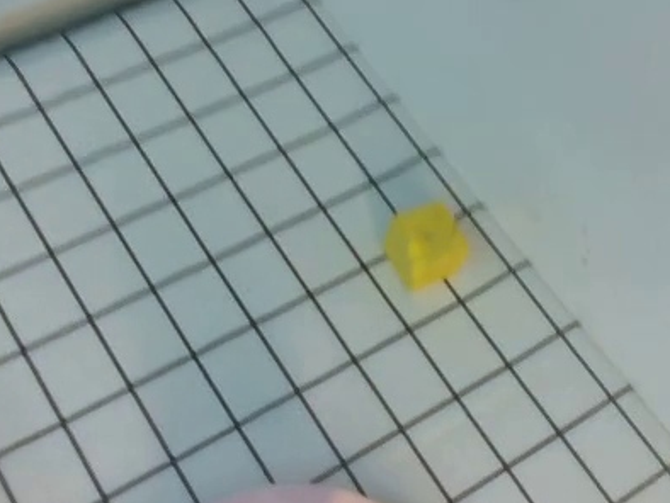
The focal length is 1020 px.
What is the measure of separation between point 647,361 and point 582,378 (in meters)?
0.046

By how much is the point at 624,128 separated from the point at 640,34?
0.054 m

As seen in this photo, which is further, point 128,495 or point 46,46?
point 46,46

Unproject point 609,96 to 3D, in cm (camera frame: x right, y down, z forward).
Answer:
(13.0, -7.4, 48.8)

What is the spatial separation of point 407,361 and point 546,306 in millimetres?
96

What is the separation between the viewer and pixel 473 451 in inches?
22.70

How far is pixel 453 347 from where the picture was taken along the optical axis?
60.5 cm

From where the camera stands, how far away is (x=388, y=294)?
2.021 ft

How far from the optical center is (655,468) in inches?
23.03

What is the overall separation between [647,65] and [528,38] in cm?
8.3

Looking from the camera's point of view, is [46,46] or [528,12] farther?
[46,46]

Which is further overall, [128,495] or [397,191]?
[397,191]

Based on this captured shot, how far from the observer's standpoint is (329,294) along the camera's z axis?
2.004 feet

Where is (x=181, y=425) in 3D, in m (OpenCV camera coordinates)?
(-0.084, 0.095, 0.561)

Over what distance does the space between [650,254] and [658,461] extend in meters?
0.137

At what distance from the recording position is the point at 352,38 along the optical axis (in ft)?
2.276

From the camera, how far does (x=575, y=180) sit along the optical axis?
548 mm

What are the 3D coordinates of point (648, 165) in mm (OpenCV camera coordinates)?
(149, -41, 488)

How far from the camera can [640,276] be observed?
0.538m

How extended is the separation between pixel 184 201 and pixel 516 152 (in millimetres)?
202

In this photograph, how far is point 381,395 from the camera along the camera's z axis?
58.6 centimetres
